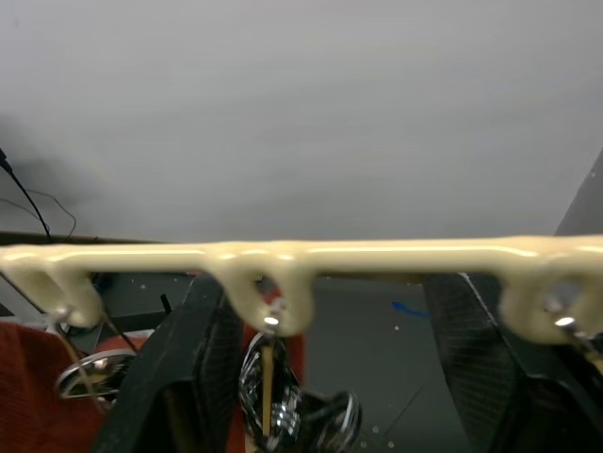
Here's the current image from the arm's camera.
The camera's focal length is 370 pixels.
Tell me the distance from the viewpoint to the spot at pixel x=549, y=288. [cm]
Roughly 6.1 cm.
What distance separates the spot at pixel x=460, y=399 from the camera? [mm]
Roughly 79 mm.
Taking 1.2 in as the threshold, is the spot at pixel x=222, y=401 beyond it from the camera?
Yes.
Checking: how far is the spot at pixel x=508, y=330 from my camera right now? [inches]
Roughly 2.6 in.
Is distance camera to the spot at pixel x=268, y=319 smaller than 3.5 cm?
No.
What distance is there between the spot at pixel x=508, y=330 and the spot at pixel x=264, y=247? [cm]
Roughly 4.7 cm.
